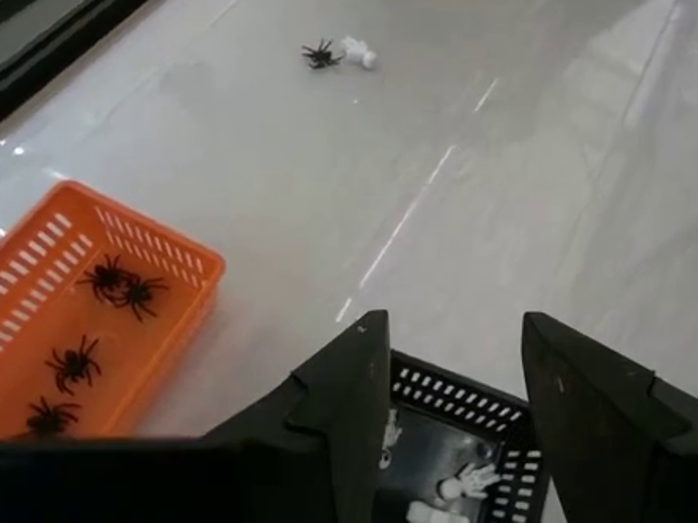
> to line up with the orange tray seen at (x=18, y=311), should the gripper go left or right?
left
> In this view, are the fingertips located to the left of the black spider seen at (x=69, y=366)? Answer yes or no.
no
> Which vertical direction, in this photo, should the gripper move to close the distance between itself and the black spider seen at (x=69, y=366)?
down
